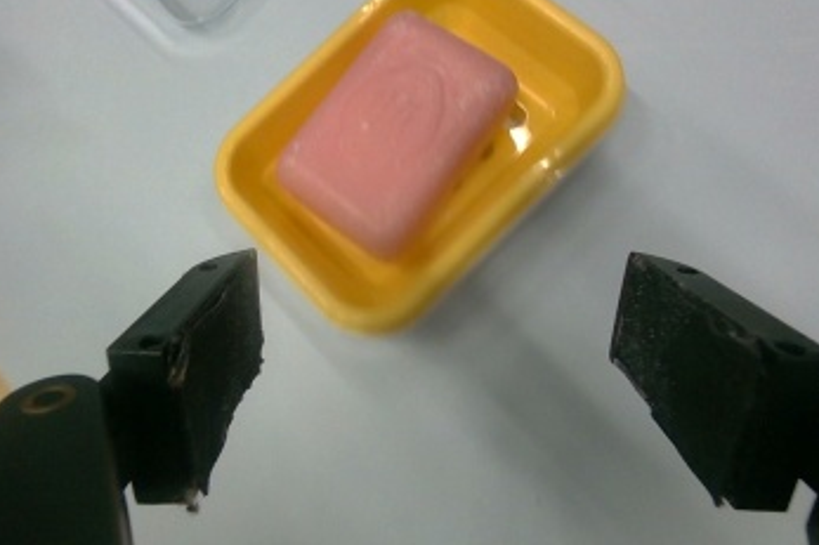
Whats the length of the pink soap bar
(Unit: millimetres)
78 mm or so.
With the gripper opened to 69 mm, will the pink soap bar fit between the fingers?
yes
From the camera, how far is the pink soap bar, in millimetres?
Somewhere near 170 mm.
